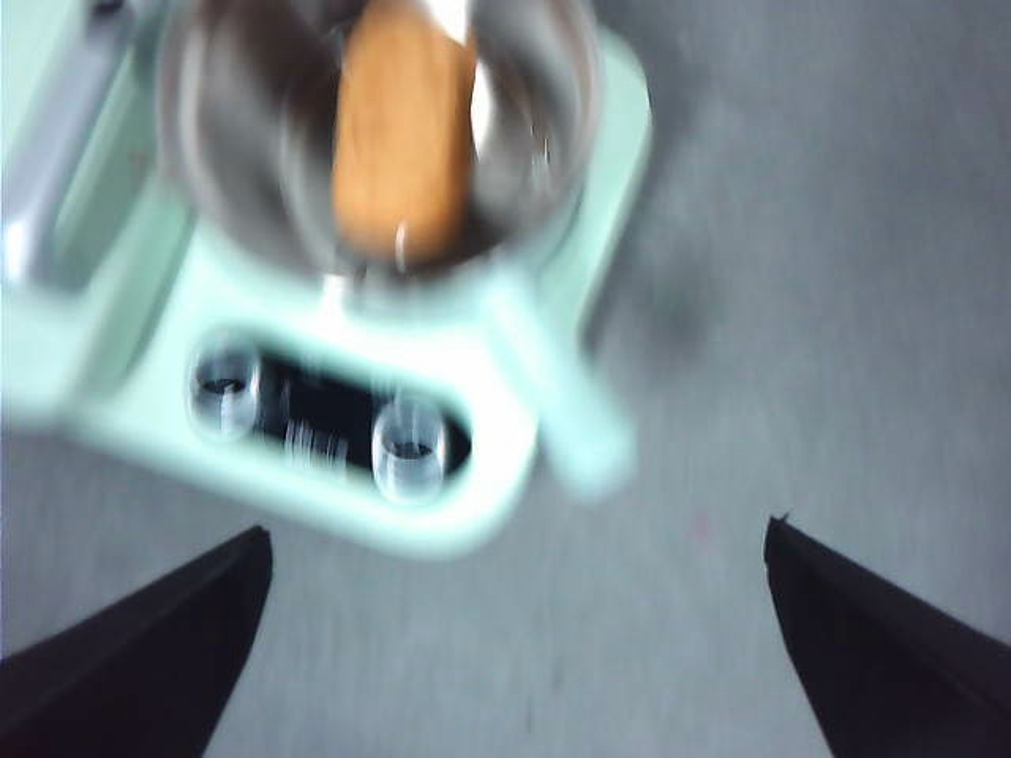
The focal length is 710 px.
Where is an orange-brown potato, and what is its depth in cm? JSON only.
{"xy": [403, 130], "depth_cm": 25.2}
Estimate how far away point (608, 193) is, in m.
0.328
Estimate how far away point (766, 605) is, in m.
0.369
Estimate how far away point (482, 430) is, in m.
0.322
